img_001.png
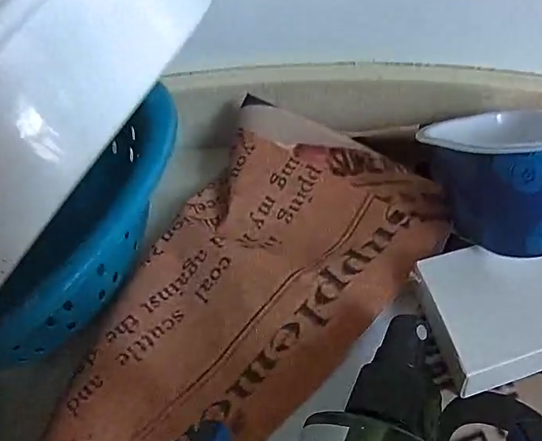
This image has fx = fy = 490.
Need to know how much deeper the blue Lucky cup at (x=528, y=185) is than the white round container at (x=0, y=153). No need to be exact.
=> 0.04 m
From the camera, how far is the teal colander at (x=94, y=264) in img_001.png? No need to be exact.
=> 0.16 m
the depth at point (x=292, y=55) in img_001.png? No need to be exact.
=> 0.24 m
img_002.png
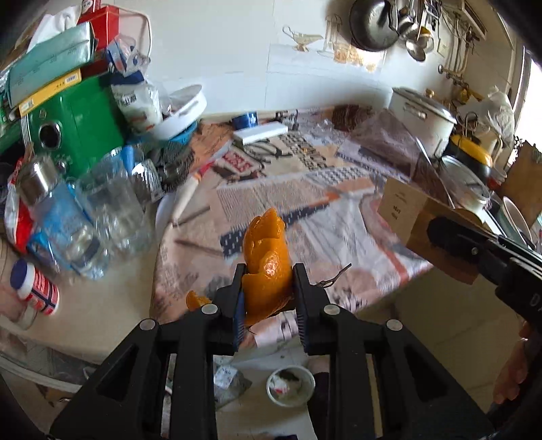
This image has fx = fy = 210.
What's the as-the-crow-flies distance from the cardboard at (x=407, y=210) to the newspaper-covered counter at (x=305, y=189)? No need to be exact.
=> 0.26 m
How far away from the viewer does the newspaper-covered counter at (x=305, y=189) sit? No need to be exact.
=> 0.37 m
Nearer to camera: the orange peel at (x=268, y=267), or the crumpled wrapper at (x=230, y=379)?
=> the orange peel
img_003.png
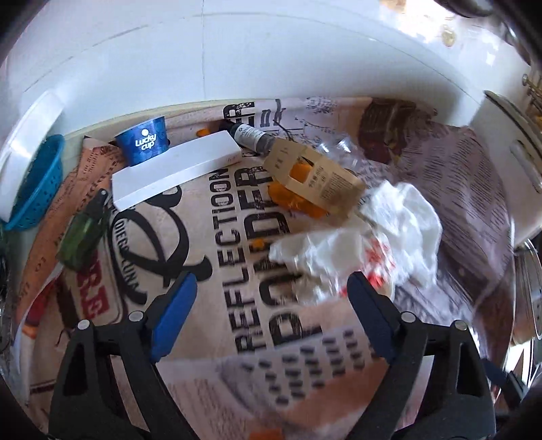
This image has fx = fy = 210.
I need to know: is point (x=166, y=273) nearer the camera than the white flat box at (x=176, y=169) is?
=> yes
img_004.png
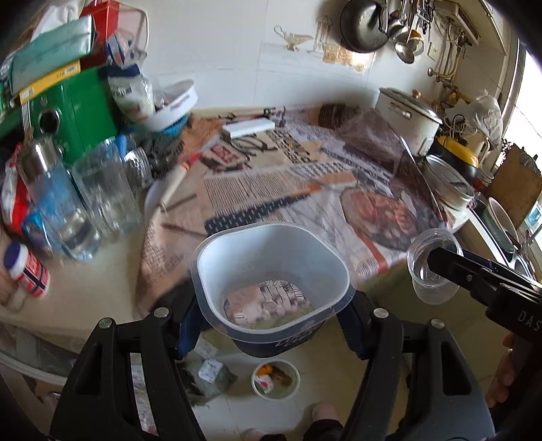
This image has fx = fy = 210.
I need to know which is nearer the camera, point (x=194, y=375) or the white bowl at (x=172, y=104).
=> the white bowl at (x=172, y=104)
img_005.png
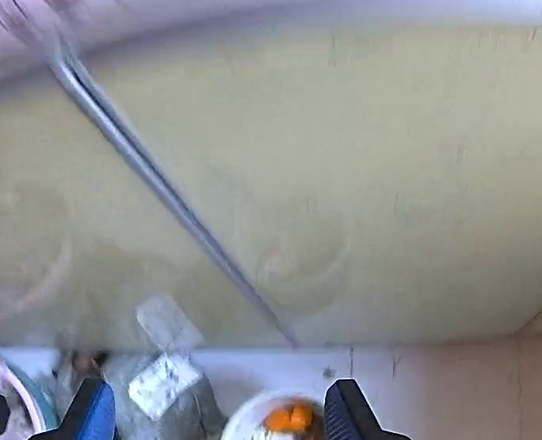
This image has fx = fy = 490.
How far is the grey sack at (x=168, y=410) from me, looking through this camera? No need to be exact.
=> 0.70 m
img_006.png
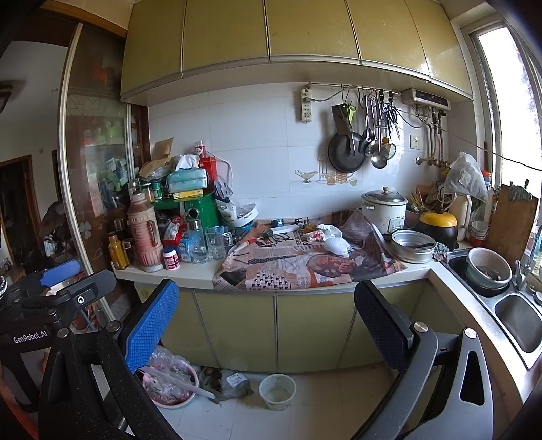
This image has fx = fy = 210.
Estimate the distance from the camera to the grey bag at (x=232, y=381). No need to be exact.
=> 0.87 m
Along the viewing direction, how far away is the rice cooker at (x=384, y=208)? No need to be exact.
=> 0.82 m
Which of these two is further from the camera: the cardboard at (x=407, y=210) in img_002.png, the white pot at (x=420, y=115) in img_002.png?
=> the white pot
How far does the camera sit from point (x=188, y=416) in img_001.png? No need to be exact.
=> 0.16 m
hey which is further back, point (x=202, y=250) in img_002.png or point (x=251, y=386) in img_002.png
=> point (x=251, y=386) in img_002.png
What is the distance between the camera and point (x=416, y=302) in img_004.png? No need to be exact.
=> 0.69 m
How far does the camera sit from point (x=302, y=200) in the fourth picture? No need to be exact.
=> 0.36 m
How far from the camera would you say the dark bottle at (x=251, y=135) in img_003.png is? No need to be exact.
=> 0.24 m
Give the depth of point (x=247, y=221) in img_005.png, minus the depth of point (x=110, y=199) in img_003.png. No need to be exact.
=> 0.10 m
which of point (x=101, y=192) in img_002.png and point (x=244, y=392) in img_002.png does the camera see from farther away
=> point (x=244, y=392) in img_002.png
